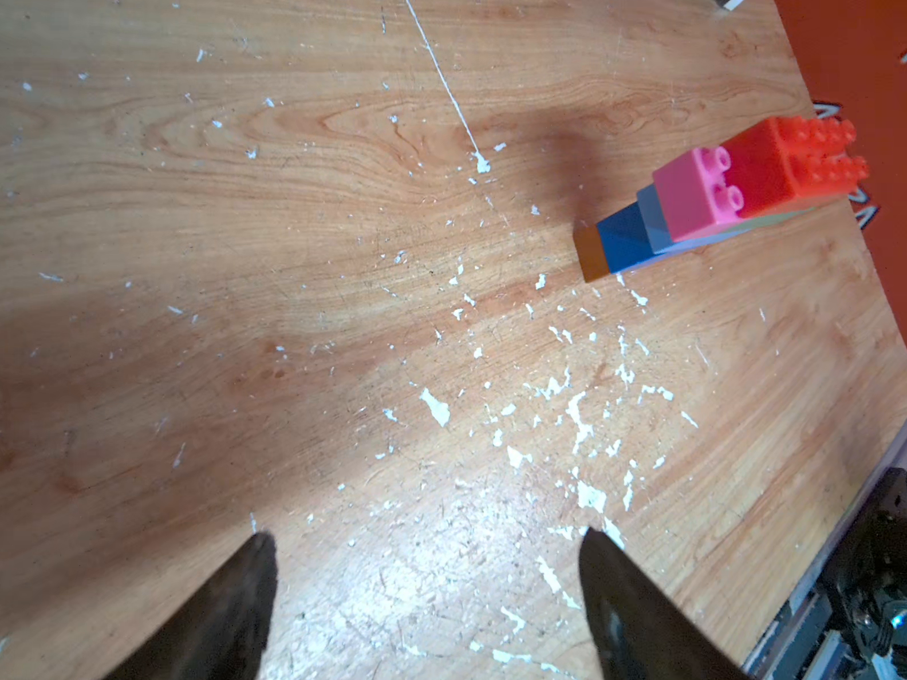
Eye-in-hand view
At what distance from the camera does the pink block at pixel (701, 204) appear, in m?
The depth is 0.164 metres.
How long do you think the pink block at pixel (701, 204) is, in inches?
Looks like 1.4 inches.
